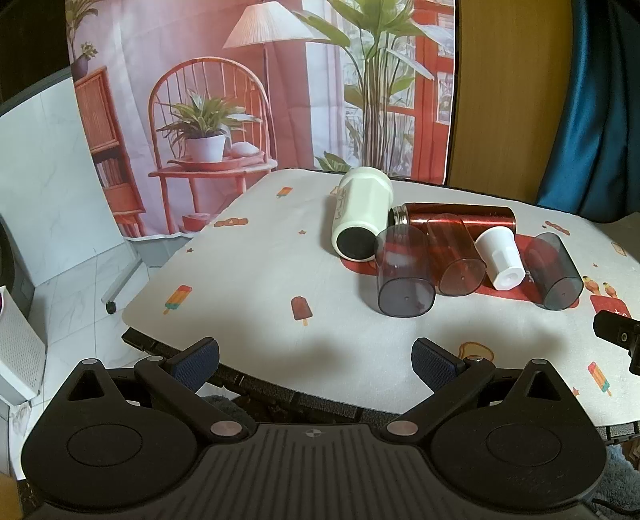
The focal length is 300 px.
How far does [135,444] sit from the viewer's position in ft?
0.156

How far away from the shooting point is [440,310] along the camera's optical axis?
0.329 m

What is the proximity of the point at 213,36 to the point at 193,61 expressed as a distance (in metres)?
0.093

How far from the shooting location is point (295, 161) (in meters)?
0.831

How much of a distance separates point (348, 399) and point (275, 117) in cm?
74.5

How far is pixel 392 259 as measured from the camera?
0.316 meters

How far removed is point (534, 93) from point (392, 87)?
14.31 inches

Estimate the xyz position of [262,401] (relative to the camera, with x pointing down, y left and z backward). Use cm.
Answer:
(12.5, 5.1, -26.4)

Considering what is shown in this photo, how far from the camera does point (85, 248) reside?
4.232 feet

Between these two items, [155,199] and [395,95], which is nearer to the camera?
[395,95]

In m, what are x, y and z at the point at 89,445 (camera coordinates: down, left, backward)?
(0.038, 0.049, -0.042)

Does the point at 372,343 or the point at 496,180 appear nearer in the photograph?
the point at 372,343

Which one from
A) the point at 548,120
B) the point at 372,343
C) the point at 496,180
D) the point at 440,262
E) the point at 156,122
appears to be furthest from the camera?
the point at 156,122

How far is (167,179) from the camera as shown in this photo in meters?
0.896

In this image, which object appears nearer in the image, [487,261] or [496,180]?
[487,261]

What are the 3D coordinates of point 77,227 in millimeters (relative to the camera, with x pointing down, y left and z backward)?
(-228, 1258, -1202)

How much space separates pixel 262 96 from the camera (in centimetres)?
70.8

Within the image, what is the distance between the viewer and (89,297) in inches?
43.35

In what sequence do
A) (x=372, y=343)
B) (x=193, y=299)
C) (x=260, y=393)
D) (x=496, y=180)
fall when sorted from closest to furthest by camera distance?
(x=260, y=393) < (x=372, y=343) < (x=193, y=299) < (x=496, y=180)

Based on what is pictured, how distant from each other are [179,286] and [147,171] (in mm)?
728

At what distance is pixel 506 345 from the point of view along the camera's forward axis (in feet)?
0.918

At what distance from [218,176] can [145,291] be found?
59.8 centimetres

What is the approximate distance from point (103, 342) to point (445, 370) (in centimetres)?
119.4
